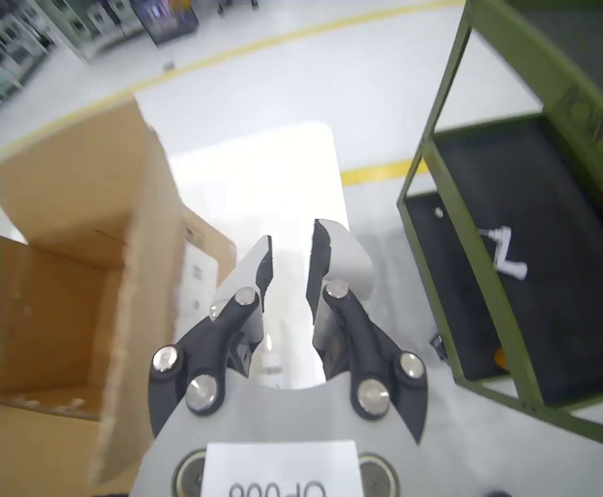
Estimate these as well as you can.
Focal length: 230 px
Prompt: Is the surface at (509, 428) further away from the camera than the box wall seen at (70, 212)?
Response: yes

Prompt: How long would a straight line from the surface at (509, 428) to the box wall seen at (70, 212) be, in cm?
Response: Looks like 131.6 cm.

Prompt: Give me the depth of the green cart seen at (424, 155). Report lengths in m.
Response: I'd estimate 0.618 m.

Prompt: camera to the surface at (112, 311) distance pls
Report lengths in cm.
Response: About 44.0 cm.

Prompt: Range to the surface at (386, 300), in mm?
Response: Somewhere near 908 mm.

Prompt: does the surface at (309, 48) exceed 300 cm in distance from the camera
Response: no

